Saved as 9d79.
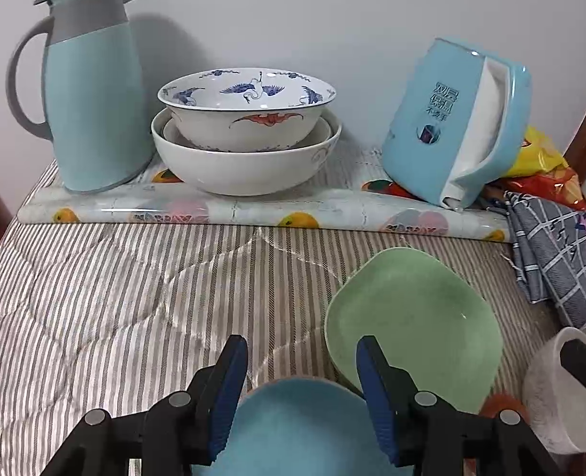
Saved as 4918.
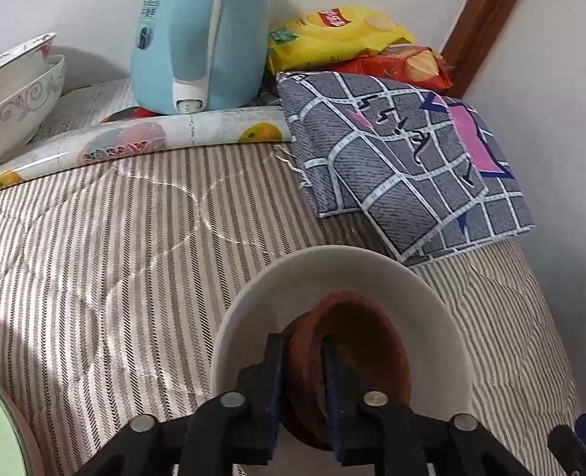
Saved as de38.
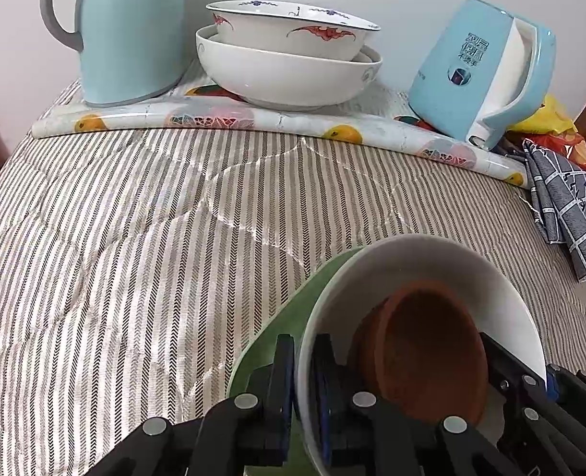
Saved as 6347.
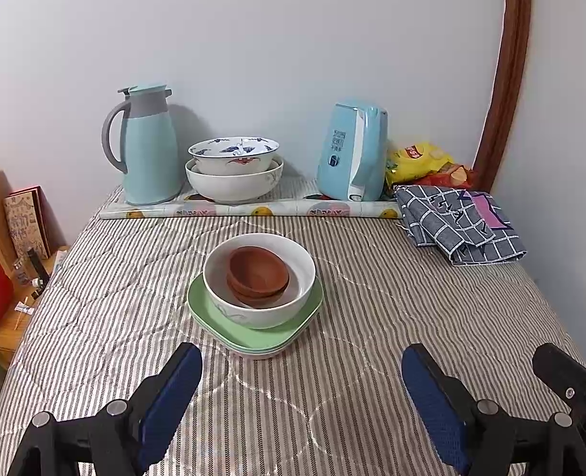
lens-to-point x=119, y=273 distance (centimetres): 40
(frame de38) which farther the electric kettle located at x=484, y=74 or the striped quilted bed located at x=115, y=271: electric kettle
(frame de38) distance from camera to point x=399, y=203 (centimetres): 24
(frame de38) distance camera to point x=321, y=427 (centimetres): 7
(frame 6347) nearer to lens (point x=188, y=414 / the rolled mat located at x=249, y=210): point x=188, y=414
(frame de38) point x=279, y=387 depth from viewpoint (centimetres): 8
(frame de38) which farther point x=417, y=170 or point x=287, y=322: point x=417, y=170
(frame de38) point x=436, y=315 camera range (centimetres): 12
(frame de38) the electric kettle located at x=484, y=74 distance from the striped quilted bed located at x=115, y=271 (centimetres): 41
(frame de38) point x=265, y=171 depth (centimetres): 24
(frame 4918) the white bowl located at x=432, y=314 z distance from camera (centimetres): 14
